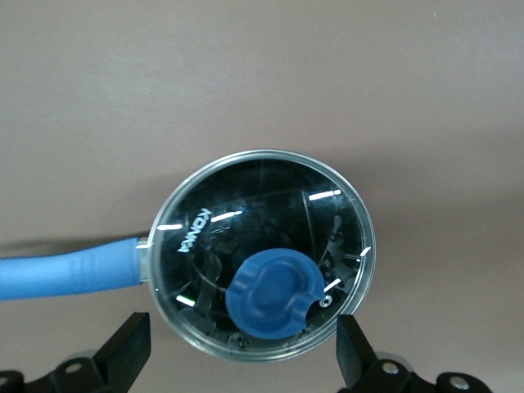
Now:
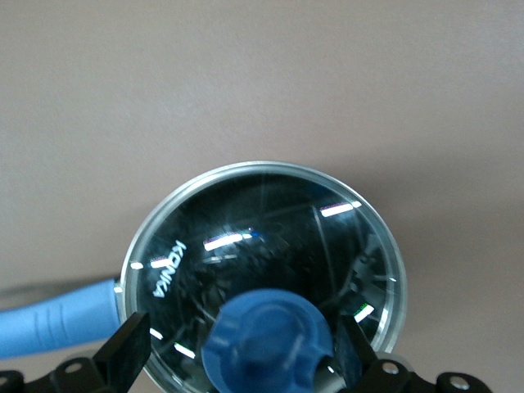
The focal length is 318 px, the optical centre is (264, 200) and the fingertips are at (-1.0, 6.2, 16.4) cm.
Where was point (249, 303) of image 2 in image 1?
[264, 257]
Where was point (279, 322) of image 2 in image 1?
[284, 273]
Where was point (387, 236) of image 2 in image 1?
[366, 218]
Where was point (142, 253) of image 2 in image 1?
[169, 217]
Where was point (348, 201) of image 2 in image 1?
[339, 188]
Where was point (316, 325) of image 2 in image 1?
[314, 276]
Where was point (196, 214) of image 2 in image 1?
[222, 187]
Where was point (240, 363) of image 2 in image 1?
[252, 303]
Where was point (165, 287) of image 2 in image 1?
[190, 244]
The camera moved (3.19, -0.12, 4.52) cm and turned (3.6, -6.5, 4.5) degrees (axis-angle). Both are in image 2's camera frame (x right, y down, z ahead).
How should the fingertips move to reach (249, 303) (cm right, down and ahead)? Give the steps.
In image 1: (264, 257)
Lens distortion: small
Without the rotation = (264, 257) rotated by (-3.6, 6.5, -4.5) degrees = (306, 277)
Disparity in x = 306 - 249 = 57 px
Pixels from centre = 306 - 264 = 42 px
Depth = (focal length * move right - pixels from centre * move ahead) / disparity = (318 * 3.19 - 42 * 4.52) / 57 = (1014.42 - 189.84) / 57 = 824.58 / 57 = 14.5 cm
Right of the camera = (x - centre x) * depth / focal length = (249 - 264) * 14.5 / 318 = -0.7 cm
Down from the camera = (y - centre y) * depth / focal length = (303 - 200) * 14.5 / 318 = 4.7 cm
From the fingertips = (right, down, depth) - fingertips = (-0.7, 4.7, 14.5) - (-1.0, 6.2, 16.4) = (0.3, -1.5, -1.9) cm
Is that point where the fingertips would close? maybe
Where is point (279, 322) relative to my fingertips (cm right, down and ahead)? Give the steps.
In image 1: (284, 273)
Lens distortion: small
Without the rotation = (284, 273) rotated by (-3.6, 6.5, -4.5) degrees = (328, 292)
Disparity in x = 328 - 279 = 49 px
Pixels from centre = 328 - 264 = 64 px
Depth = (focal length * move right - pixels from centre * move ahead) / disparity = (318 * 3.19 - 64 * 4.52) / 49 = (1014.42 - 289.28) / 49 = 725.14 / 49 = 14.8 cm
Right of the camera = (x - centre x) * depth / focal length = (279 - 264) * 14.8 / 318 = 0.7 cm
Down from the camera = (y - centre y) * depth / focal length = (322 - 200) * 14.8 / 318 = 5.7 cm
From the fingertips = (right, down, depth) - fingertips = (0.7, 5.7, 14.8) - (-1.0, 6.2, 16.4) = (1.7, -0.5, -1.6) cm
Is that point where the fingertips would close? yes
